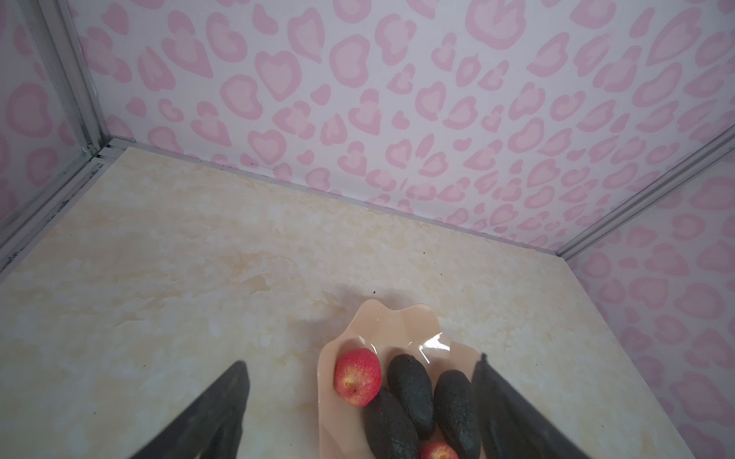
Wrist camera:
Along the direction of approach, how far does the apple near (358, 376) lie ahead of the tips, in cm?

13.0 cm

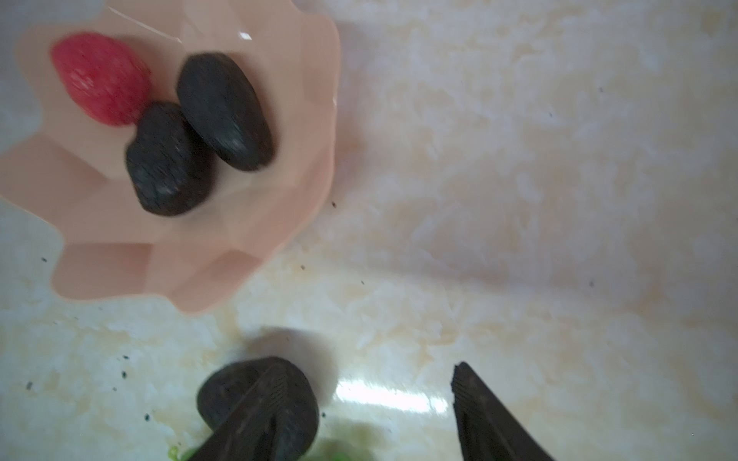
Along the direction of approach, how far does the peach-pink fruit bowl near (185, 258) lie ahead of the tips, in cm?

10.4 cm

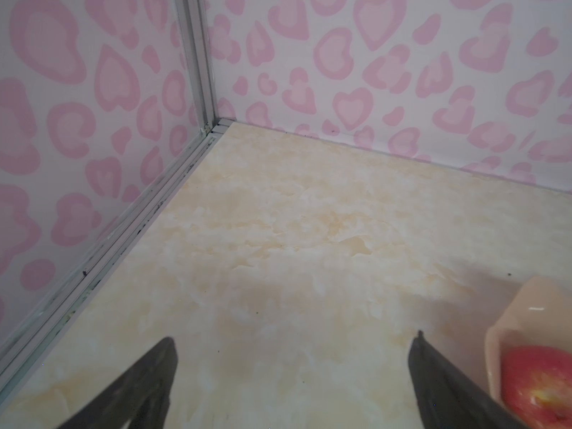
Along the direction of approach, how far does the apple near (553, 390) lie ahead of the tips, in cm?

3.4 cm

